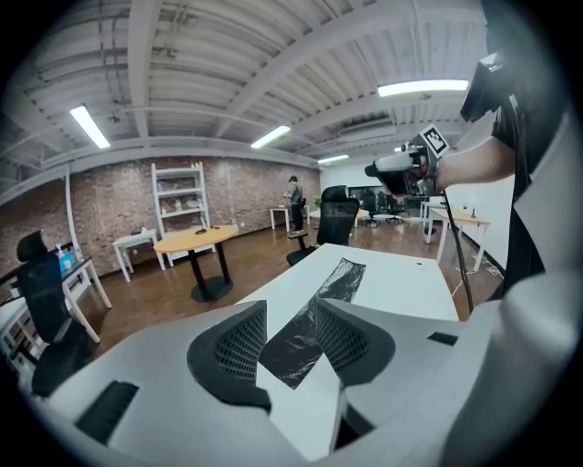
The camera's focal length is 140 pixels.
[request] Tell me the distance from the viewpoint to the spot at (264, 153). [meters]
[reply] It's 4.267 m away.
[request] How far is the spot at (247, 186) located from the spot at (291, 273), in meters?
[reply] Close to 4.022 m.
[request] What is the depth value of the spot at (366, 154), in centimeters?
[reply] The depth is 492.5 cm.
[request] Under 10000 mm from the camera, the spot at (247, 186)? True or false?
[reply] True
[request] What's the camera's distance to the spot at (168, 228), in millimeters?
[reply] The depth is 2566 mm.
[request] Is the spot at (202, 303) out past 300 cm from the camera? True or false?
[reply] False
